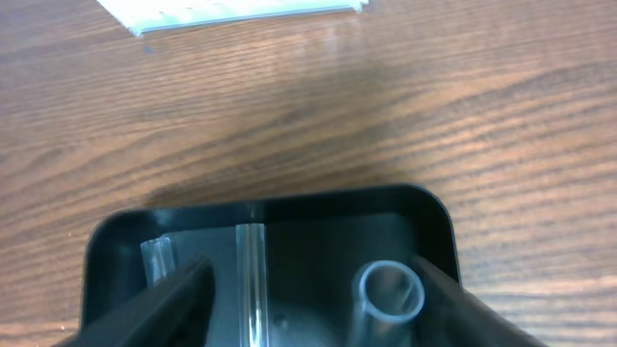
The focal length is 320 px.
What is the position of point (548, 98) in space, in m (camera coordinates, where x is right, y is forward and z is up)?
(0.147, 0.191, 0.047)

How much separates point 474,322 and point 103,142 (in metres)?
0.258

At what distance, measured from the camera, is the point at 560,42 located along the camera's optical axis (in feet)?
0.649

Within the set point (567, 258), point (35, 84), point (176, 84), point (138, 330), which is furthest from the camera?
point (35, 84)

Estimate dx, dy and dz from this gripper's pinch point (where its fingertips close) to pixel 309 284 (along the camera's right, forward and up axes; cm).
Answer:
(0.1, 8.4, -3.2)

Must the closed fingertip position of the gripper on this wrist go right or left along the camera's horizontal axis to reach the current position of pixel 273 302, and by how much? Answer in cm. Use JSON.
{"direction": "left", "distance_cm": 2.0}

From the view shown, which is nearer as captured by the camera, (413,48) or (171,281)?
(171,281)

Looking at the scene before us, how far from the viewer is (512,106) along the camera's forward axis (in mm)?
193

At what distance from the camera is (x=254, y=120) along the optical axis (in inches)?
8.57

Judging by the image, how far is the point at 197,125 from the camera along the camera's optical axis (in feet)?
0.735

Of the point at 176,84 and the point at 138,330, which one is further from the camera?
the point at 176,84

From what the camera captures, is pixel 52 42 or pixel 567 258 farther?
pixel 52 42

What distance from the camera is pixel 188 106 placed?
22.9 centimetres

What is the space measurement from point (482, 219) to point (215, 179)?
0.166 metres

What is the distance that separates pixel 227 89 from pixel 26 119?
16.9 cm

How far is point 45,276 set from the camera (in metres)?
0.215

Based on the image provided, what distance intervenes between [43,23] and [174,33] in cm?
12.9

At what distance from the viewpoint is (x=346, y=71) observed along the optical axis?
8.49 inches

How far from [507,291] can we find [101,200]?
0.264 m

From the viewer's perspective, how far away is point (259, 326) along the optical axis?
181mm

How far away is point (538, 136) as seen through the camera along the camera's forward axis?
187 millimetres

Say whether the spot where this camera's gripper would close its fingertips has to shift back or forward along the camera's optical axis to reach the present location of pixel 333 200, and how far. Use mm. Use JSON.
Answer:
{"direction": "forward", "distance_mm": 61}

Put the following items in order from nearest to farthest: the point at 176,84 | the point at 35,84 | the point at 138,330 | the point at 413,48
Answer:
1. the point at 138,330
2. the point at 413,48
3. the point at 176,84
4. the point at 35,84

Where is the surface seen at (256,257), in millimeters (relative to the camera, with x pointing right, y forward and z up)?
(-30, 188, -48)

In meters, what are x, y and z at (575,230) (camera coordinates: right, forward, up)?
(0.147, 0.172, -0.030)

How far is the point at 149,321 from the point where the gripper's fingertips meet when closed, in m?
0.047

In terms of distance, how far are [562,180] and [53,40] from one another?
38.9 centimetres
